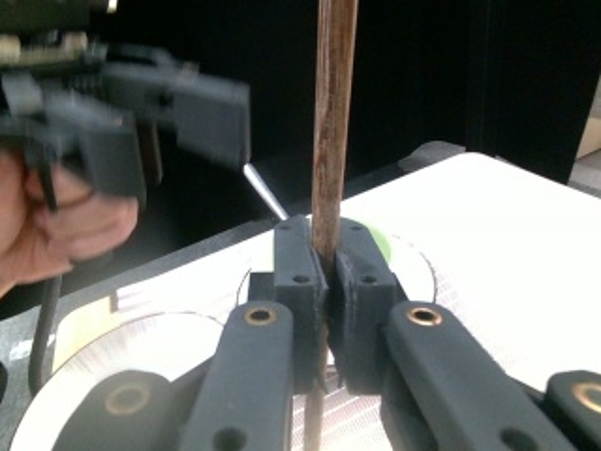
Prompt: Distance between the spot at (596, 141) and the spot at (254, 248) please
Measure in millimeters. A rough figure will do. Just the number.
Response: 1826

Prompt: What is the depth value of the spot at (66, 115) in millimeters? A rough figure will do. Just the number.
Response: 118

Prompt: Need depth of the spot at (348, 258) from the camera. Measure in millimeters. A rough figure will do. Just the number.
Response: 88

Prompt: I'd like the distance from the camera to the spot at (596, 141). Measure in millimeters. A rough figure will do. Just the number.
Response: 1746

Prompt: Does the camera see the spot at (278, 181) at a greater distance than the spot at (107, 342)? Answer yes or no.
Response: Yes

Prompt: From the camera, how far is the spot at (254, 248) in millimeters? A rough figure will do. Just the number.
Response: 506

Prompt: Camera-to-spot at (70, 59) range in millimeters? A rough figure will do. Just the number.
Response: 171

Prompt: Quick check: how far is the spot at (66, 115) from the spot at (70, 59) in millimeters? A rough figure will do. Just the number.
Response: 72

